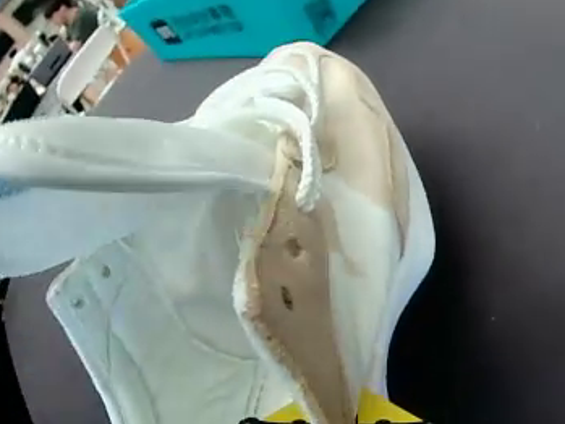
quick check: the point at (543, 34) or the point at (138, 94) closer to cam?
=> point at (543, 34)
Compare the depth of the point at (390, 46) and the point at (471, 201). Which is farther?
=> point at (390, 46)
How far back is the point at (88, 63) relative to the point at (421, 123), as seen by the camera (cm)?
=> 105.8
